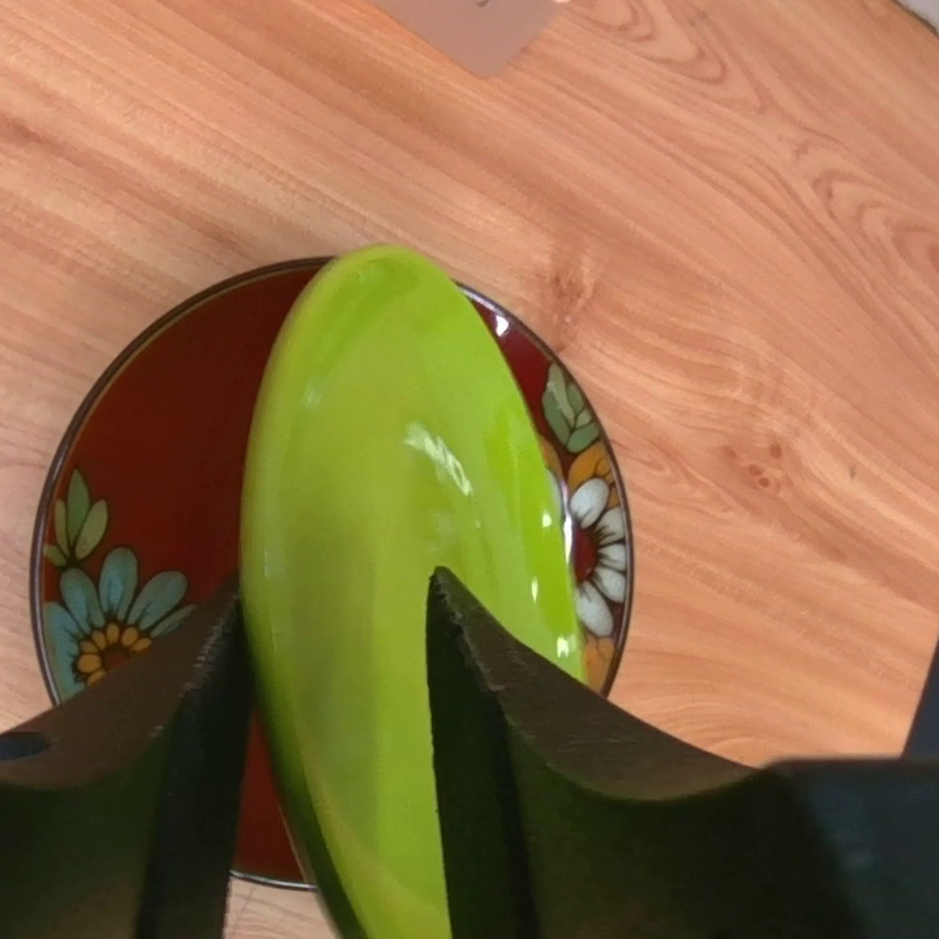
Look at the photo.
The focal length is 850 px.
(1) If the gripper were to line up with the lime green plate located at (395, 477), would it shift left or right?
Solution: Right
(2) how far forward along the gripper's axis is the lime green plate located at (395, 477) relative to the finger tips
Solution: 3.3 cm
